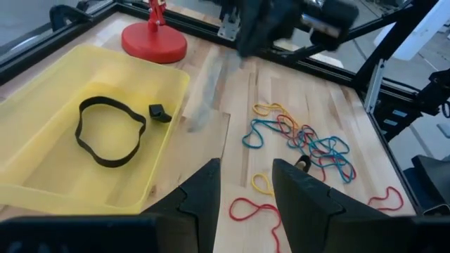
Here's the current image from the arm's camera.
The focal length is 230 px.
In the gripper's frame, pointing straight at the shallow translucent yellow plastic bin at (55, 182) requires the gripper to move down.
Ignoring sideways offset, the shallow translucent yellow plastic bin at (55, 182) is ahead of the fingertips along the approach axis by 13.8 cm.
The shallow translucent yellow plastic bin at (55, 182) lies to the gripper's left.
